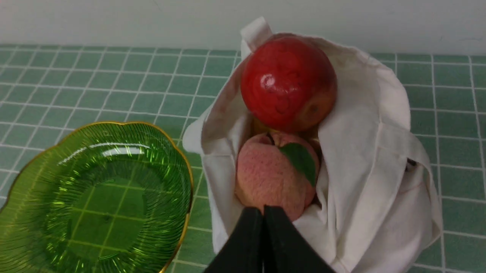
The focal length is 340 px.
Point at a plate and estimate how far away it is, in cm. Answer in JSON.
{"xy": [103, 189], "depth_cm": 46.7}
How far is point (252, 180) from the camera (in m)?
0.283
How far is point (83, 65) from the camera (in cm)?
61.5
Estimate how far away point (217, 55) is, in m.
0.591
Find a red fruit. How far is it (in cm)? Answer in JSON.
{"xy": [288, 81], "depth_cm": 27.0}
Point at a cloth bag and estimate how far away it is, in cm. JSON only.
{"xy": [364, 159], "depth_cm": 29.4}
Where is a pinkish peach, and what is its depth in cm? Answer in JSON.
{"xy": [265, 174], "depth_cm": 28.1}
